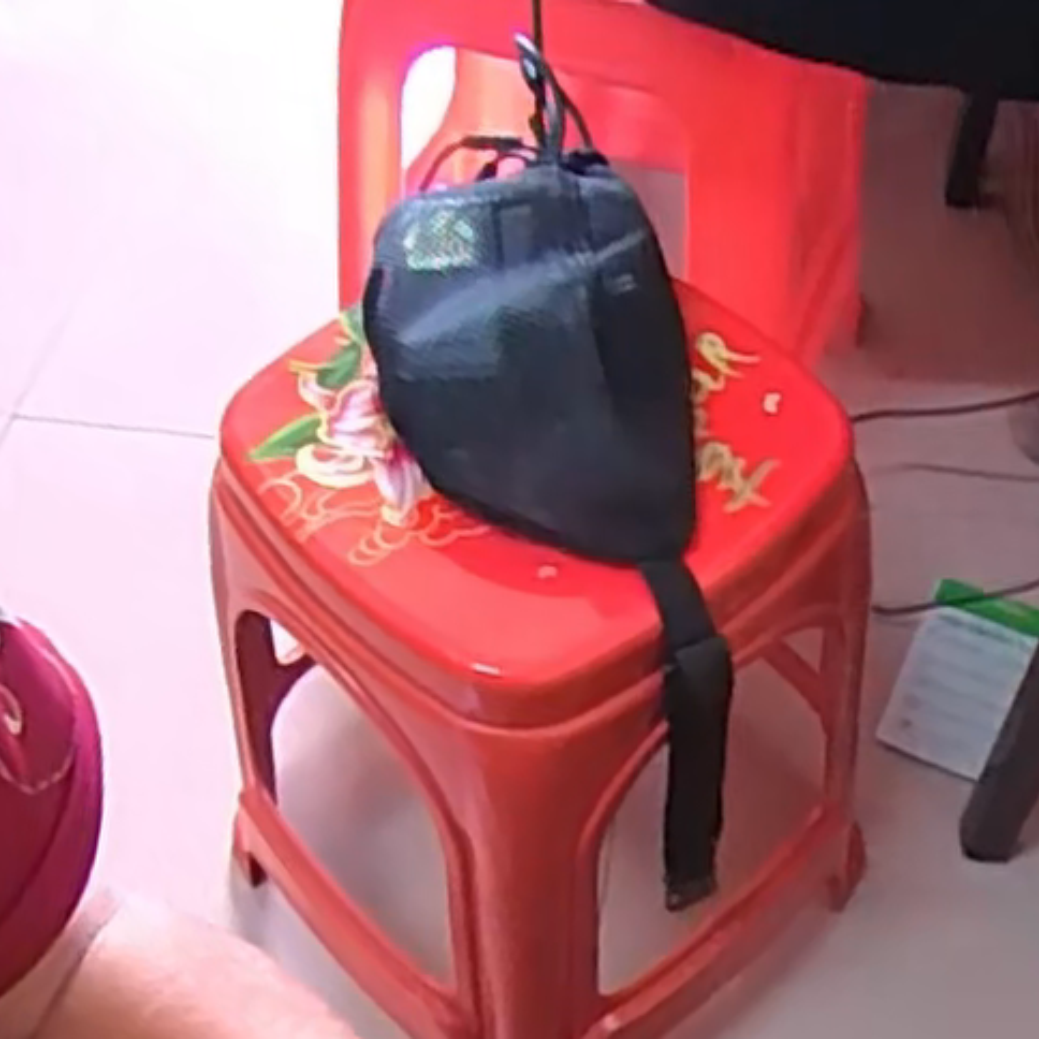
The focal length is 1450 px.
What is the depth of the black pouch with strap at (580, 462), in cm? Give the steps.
Edges: (485, 163), (675, 911)
Physical size ≈ 36.5 cm
Size in pixels = sqrt((675 - 485)^2 + (911 - 163)^2) = 772 px
Distance from the camera = focal length * physical size / size in pixels = 1450 * 36.5 / 772 = 68.6 cm
